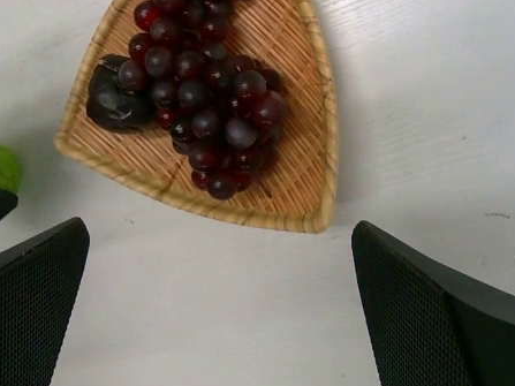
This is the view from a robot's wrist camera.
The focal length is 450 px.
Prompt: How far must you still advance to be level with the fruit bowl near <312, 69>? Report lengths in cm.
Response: 16.3 cm.

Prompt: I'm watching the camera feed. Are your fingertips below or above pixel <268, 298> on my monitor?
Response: Above.

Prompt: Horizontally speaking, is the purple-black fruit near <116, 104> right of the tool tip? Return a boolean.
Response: False

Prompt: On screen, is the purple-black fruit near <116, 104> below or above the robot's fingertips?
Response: Above.

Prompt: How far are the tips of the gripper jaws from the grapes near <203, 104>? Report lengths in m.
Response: 0.143 m.

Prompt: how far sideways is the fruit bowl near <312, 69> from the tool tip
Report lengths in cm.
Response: 5.5 cm to the right.

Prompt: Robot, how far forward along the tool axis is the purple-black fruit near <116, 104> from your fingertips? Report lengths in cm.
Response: 15.0 cm.

